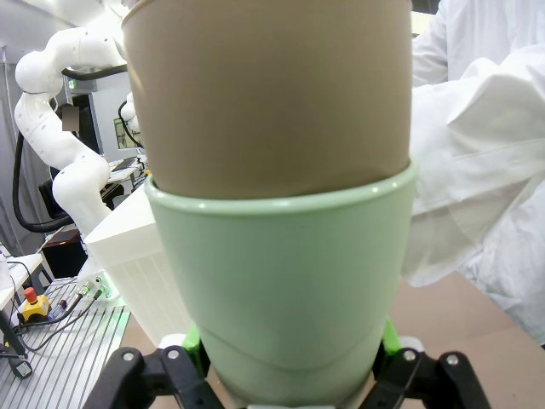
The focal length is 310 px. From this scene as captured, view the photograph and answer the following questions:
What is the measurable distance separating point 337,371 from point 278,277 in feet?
0.139

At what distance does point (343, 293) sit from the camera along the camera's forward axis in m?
0.066

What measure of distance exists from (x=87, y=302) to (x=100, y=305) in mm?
40

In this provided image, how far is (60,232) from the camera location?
2.274 meters

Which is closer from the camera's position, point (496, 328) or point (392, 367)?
point (392, 367)

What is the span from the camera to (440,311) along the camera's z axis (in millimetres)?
408

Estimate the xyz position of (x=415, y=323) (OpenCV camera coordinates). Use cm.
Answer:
(21.1, 16.1, 39.9)

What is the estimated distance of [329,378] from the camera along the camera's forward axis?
8.1cm

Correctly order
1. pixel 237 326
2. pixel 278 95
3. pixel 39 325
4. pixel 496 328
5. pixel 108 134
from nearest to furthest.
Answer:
pixel 278 95 → pixel 237 326 → pixel 496 328 → pixel 39 325 → pixel 108 134

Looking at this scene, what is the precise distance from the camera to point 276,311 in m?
0.066

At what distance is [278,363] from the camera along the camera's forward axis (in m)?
0.076

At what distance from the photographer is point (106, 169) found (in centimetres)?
77.4

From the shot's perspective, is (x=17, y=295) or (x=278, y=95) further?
(x=17, y=295)

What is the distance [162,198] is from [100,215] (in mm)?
797

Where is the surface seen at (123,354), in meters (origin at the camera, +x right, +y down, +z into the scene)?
(-0.050, 0.047, 0.086)

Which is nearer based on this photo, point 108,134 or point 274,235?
point 274,235

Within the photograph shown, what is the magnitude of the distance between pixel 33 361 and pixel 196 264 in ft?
2.744

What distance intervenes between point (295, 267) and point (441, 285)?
0.506 meters

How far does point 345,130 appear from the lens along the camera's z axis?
0.053 metres

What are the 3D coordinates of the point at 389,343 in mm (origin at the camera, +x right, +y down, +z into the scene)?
(43, 47, 99)

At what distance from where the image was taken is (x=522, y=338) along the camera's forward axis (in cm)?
30.5

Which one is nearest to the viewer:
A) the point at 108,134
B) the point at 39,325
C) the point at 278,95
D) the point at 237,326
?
the point at 278,95
